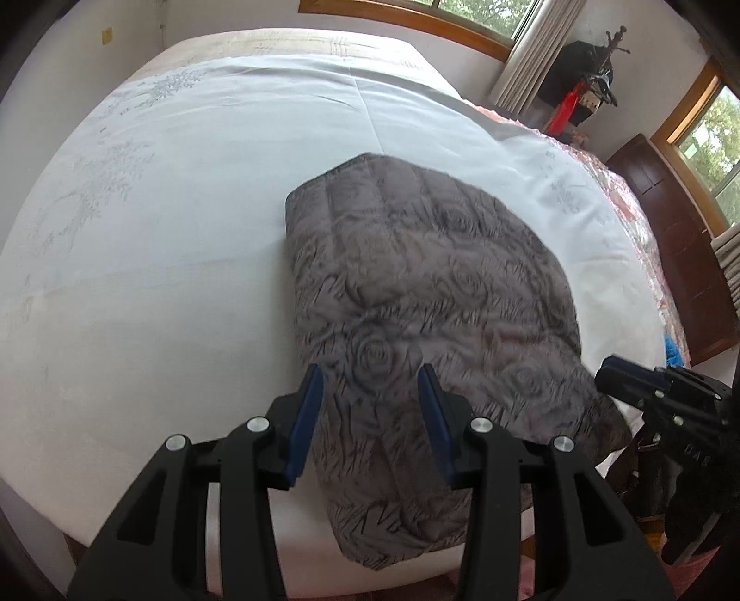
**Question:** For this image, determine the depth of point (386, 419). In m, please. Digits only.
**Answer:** 0.140

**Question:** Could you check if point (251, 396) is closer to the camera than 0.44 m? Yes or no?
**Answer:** yes

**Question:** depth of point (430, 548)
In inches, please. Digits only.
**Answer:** 4.3

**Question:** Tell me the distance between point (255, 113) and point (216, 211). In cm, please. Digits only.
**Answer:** 22.2

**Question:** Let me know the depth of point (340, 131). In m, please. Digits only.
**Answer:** 0.365

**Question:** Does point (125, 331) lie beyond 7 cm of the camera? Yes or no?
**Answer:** yes

